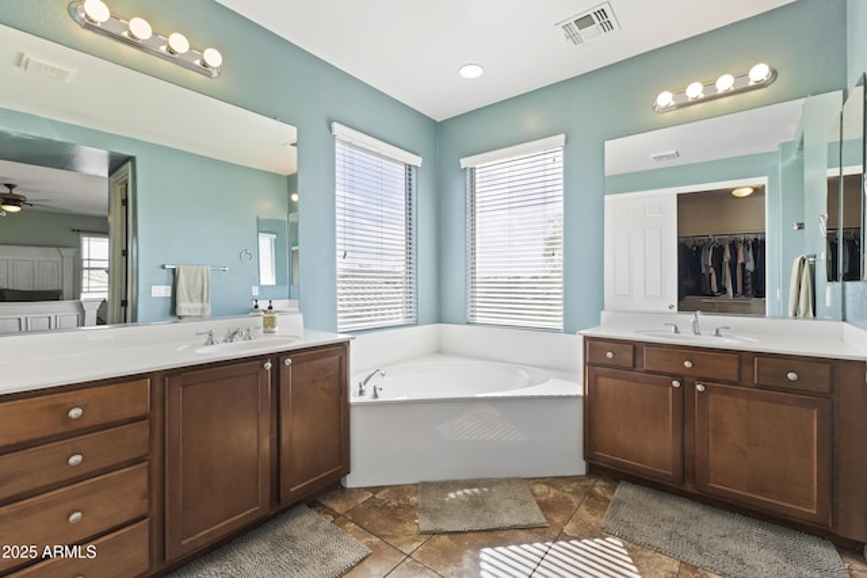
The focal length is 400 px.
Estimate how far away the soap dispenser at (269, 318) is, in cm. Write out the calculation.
Edge pixels: (269, 300), (269, 333)
True span ≈ 19.1 cm
Span in the image = 333 - 300 = 33 px
Distance from the camera = focal length * true span / span in the image = 400 * 19.1 / 33 = 231.5 cm
